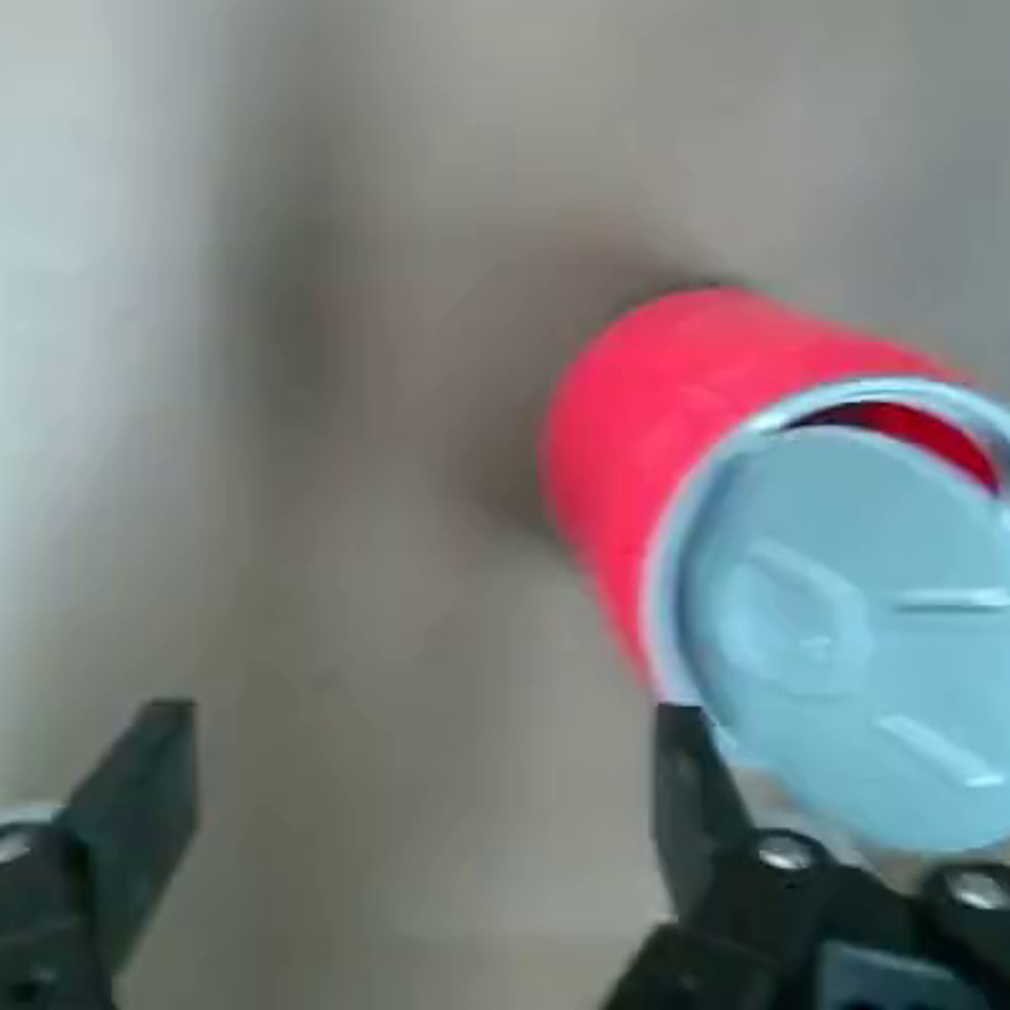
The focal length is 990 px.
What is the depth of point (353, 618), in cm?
57.6
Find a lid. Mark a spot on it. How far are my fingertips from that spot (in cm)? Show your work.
Where the fingertips would meet: at (428, 735), depth ≈ 15.6 cm
Lid: at (877, 649), depth ≈ 35.9 cm
Forward = object depth - fingertip depth = 35.9 - 15.6 = 20.3 cm
Right of the fingertips ≈ 15.4 cm
Down from the fingertips ≈ 3.5 cm
Straight-line distance = √(forward² + right² + down²) = √(20.3² + 15.4² + 3.5²) = 25.7 cm
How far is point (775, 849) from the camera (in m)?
0.104
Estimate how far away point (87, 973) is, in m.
0.077
